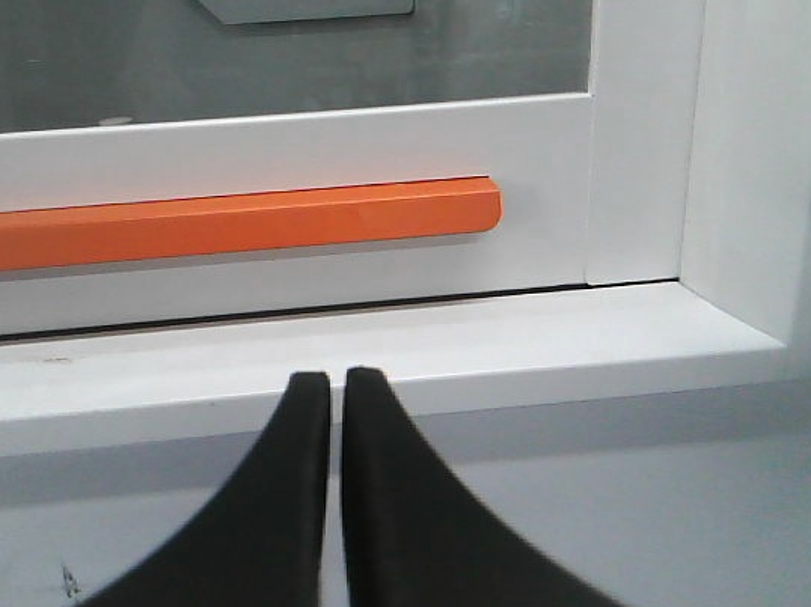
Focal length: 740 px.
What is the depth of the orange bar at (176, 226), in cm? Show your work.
Physical size: about 3.1 cm
Endpoints: (174, 198), (179, 257)
Size in the image = sqrt((179 - 174)^2 + (257 - 198)^2) = 59 px
Depth = focal length * physical size / size in the image = 740 * 3.1 / 59 = 38.9 cm
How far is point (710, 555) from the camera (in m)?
0.41
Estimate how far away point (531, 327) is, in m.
0.38
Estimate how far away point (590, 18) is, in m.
0.38
